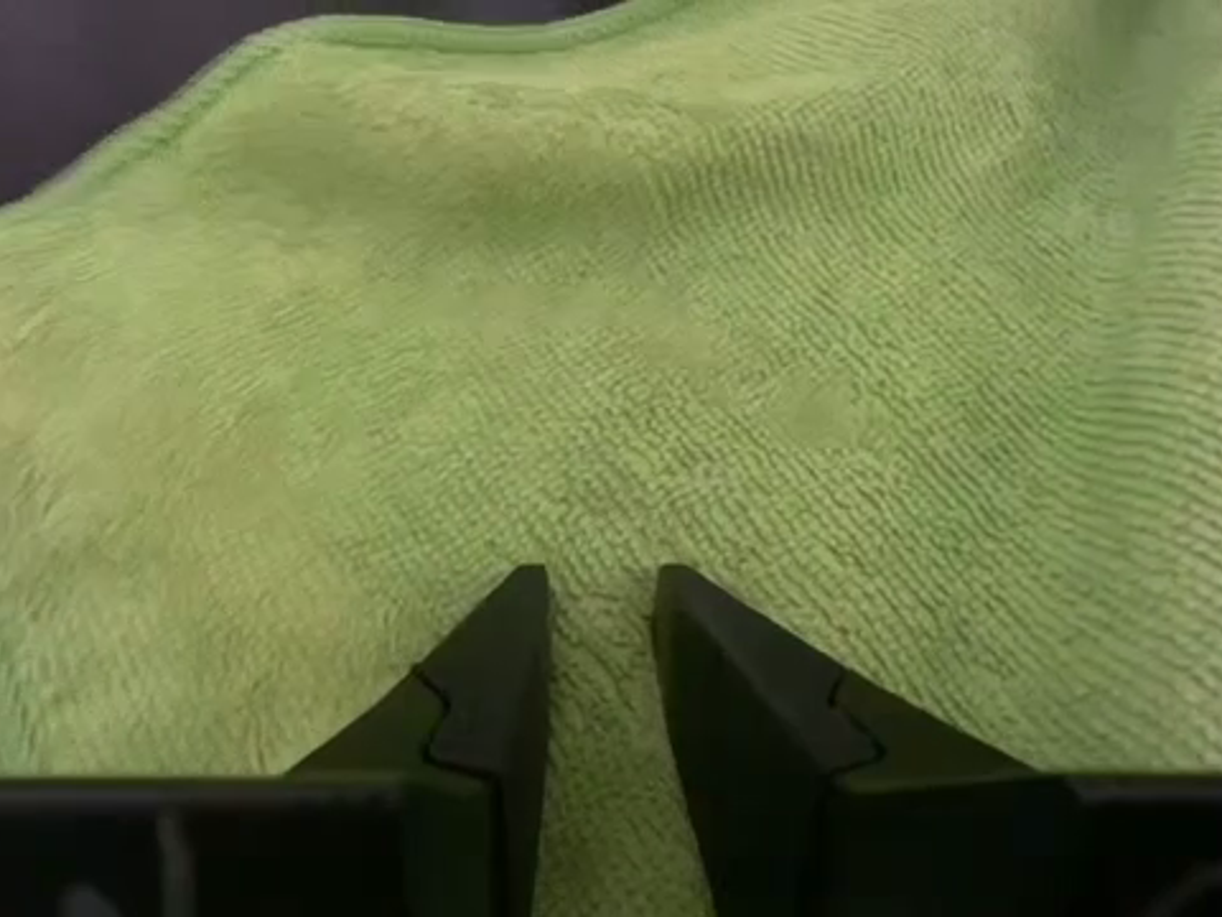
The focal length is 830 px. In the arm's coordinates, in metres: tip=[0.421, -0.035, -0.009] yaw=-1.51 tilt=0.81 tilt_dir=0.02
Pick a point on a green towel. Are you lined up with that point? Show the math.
Green towel: at (798, 294)
Where the gripper would land if it went straight down: (597, 636)
Error right in the image: about 0.035 m
Error up in the image: about 0.055 m
Image right, in the arm's axes = (cos(yaw), sin(yaw)) = (cos(-1.51), sin(-1.51)) = (0.061, -0.998)
Image up, in the arm's axes = (-sin(yaw), cos(yaw)) = (0.998, 0.061)
Move = error right * image right + error up * image up = 0.035 * (0.061, -0.998) + 0.055 * (0.998, 0.061) = (0.057, -0.032) m
New position = tip + move = (0.421, -0.035) + (0.057, -0.032) = (0.478, -0.067) m
Distance to move = sqrt(0.057^2 + (-0.032)^2) = 0.065 m
Lined up (within 0.02 m)? 0.065 >= 0.02, so no
